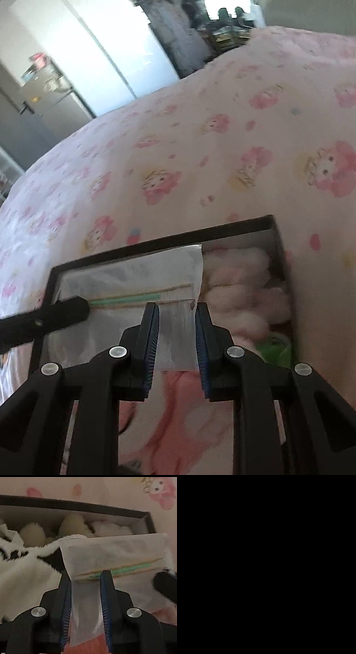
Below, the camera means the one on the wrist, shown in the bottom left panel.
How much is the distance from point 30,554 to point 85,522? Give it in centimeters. 9.2 centimeters.
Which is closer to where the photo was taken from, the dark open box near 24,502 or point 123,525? The dark open box near 24,502.
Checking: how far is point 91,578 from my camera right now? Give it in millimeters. 143 millimeters.
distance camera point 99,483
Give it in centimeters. 32.7 centimeters.
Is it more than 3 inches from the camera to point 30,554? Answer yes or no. Yes.
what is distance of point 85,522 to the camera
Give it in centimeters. 21.5 centimeters.
